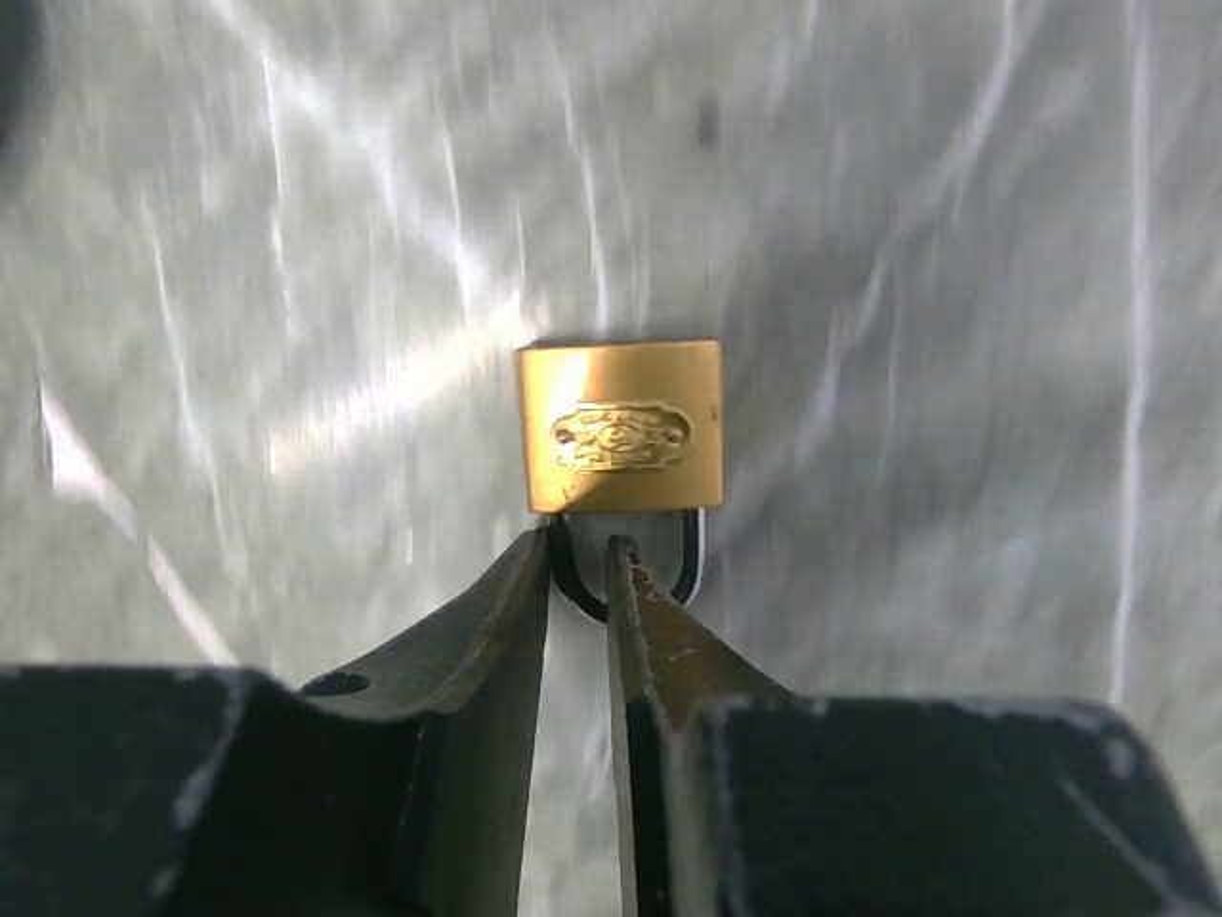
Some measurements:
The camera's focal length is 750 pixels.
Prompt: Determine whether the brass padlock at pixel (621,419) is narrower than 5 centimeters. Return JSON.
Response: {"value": true}

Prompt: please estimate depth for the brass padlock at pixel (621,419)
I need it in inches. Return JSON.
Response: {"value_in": 5.4}

